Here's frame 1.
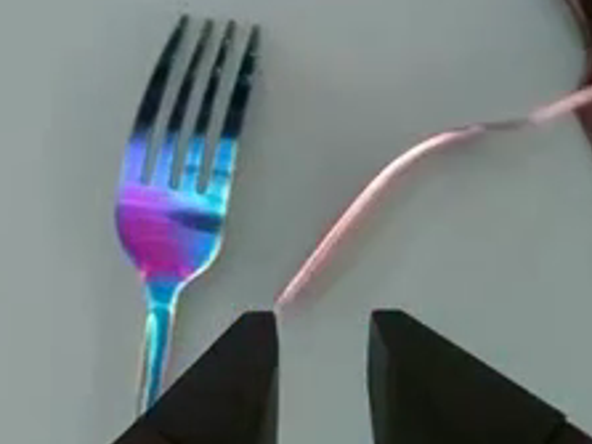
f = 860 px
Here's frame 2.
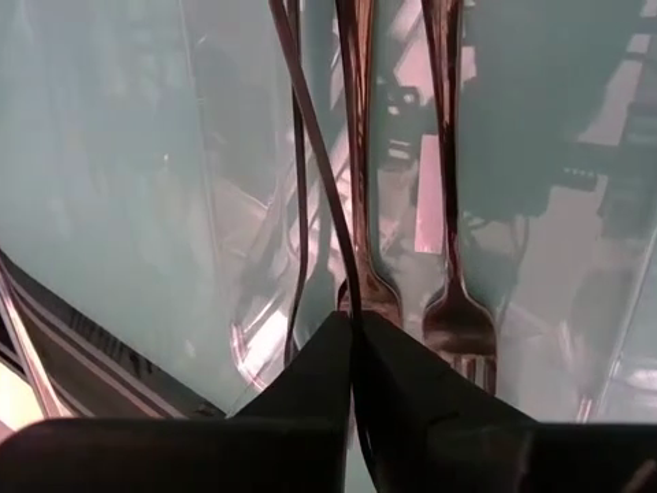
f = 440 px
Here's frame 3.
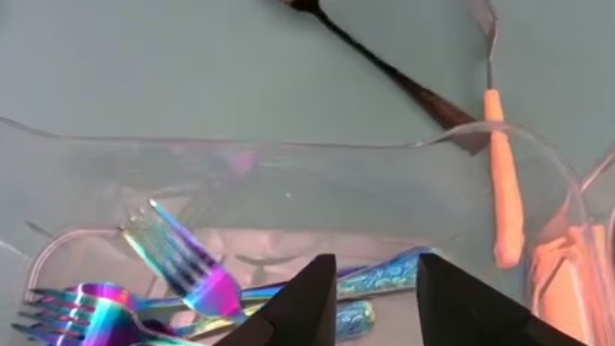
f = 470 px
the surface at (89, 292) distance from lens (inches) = 9
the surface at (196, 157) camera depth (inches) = 11
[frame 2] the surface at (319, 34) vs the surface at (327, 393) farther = surface at (319, 34)
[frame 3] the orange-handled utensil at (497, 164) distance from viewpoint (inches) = 11
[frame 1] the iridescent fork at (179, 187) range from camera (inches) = 7
